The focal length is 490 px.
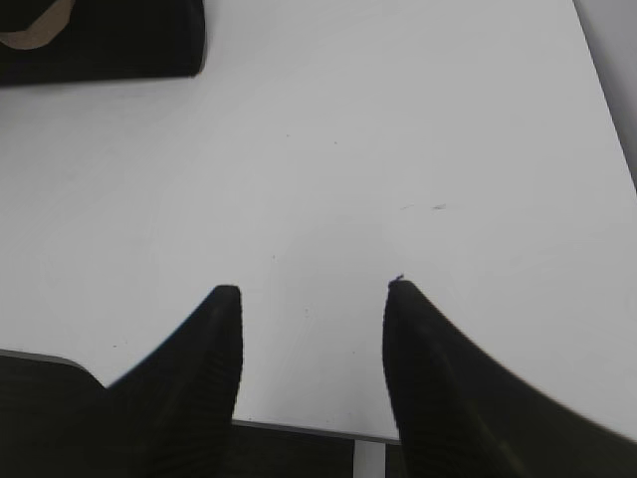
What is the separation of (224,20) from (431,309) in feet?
1.489

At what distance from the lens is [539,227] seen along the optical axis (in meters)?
0.372

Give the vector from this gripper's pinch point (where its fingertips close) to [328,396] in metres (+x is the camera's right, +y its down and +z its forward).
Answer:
(0.006, 0.081, 0.175)

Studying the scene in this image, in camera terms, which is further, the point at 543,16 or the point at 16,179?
the point at 543,16

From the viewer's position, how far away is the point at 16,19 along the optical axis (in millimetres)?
397

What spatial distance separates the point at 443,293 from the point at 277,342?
120 millimetres

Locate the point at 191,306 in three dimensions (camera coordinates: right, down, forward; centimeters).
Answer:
(-8.5, 5.6, 32.1)

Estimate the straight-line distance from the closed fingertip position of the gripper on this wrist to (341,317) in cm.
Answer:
20.8

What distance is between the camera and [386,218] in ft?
1.217

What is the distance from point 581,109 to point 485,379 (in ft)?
1.443

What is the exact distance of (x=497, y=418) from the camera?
67 millimetres

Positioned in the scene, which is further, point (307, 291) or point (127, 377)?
point (307, 291)

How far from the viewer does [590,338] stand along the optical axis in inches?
12.76

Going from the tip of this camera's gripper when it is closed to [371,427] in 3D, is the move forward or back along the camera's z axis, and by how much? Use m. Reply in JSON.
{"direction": "forward", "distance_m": 0.166}

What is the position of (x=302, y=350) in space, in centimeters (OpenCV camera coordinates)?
(-1.2, 8.2, 31.0)

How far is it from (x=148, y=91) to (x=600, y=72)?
429 millimetres

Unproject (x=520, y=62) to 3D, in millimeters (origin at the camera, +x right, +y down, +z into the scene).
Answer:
(194, -154, 478)

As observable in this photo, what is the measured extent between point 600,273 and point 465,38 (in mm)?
268

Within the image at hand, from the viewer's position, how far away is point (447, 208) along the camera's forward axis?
37.9cm

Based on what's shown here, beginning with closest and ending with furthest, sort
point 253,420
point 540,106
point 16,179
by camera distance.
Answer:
point 253,420 < point 16,179 < point 540,106

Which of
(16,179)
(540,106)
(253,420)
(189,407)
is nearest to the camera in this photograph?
(189,407)

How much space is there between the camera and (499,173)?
40.0 centimetres

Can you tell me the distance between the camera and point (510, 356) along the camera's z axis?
319mm

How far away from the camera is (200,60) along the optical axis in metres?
0.447

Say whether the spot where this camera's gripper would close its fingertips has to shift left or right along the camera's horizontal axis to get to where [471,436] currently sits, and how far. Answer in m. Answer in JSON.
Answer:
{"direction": "right", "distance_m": 0.021}

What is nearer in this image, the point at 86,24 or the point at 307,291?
the point at 307,291

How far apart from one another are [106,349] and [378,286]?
179 millimetres
